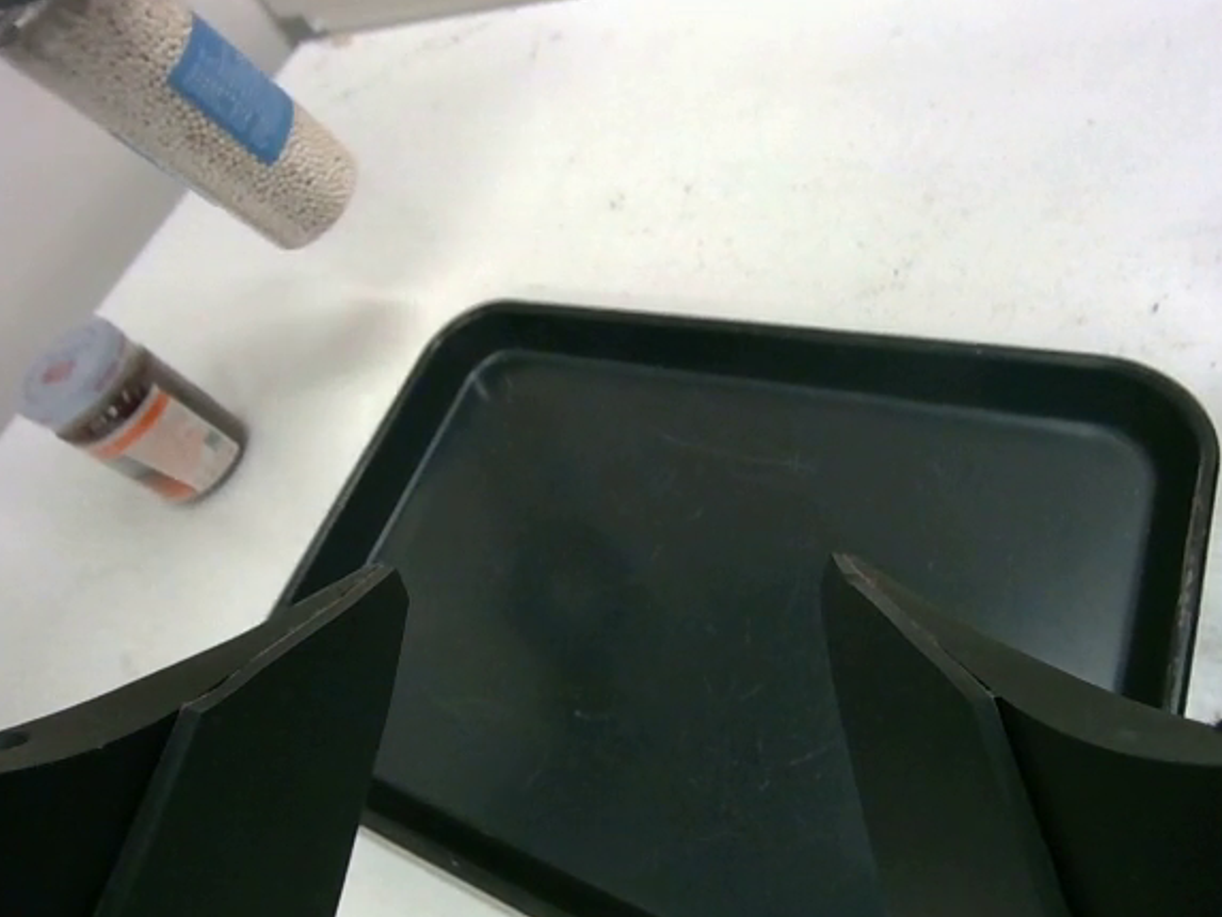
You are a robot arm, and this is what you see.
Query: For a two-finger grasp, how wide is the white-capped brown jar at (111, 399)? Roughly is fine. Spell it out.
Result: six centimetres
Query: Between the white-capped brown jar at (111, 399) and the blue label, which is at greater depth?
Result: the white-capped brown jar
